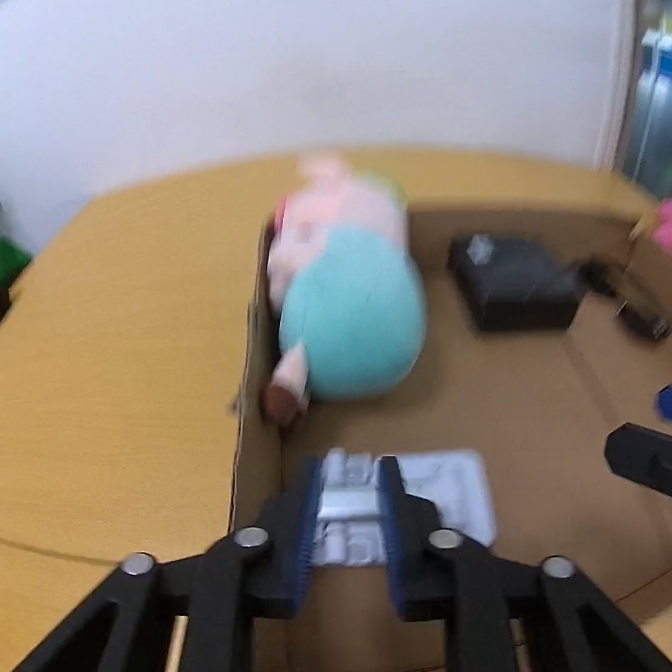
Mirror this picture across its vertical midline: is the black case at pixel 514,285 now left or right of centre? Left.
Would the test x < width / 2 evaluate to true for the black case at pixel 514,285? No.
